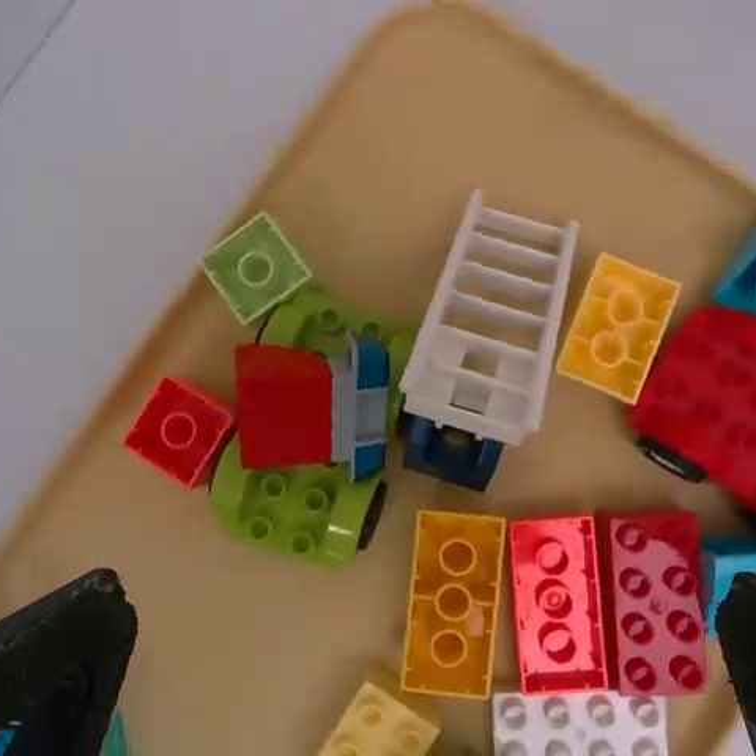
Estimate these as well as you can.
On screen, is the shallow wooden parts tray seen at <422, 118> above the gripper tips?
yes
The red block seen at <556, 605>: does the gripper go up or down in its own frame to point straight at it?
down
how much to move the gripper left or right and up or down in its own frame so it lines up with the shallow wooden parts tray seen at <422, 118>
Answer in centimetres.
right 0.1 cm and up 5.9 cm
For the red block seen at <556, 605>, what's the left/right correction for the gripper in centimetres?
right 5.1 cm
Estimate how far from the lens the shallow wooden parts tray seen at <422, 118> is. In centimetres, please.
25.6 cm
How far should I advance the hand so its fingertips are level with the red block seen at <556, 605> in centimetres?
10.0 cm
